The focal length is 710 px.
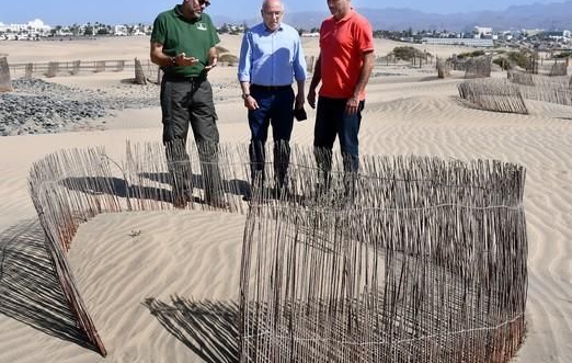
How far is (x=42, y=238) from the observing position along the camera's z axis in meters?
5.60

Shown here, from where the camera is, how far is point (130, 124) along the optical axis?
47.7ft

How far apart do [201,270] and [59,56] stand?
173 feet

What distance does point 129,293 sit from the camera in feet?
14.4

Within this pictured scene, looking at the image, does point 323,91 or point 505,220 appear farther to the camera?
point 323,91

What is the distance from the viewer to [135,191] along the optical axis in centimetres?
676

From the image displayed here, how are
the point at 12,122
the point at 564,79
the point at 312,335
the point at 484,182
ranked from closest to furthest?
the point at 312,335 → the point at 484,182 → the point at 12,122 → the point at 564,79

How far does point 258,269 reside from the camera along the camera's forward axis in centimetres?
351

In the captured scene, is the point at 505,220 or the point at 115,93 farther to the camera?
the point at 115,93

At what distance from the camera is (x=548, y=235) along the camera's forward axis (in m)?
6.16

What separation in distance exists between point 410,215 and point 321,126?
254cm

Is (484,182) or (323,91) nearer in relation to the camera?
(484,182)

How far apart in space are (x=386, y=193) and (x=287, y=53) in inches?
83.3

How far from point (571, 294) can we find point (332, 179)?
1790mm

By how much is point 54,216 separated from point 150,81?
24.0 m

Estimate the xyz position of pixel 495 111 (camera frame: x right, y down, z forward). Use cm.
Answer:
(420, -141, 1442)

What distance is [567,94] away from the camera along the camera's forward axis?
14942 millimetres

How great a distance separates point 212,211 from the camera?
19.5ft

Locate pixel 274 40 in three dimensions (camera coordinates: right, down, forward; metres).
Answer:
(-0.10, -1.23, 6.20)

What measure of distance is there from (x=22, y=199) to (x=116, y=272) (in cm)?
350

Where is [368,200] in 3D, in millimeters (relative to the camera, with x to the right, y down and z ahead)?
(545, 123, 4715)

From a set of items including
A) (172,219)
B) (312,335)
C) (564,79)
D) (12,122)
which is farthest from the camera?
(564,79)

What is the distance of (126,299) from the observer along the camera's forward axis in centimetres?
432
